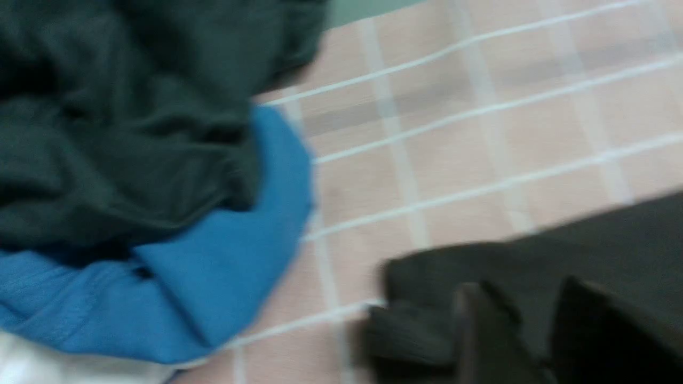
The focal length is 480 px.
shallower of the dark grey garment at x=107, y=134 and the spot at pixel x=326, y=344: The dark grey garment at x=107, y=134
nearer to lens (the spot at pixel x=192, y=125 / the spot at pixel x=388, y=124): The spot at pixel x=192, y=125
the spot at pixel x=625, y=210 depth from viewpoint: 20.1cm
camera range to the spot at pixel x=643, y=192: 21.0cm
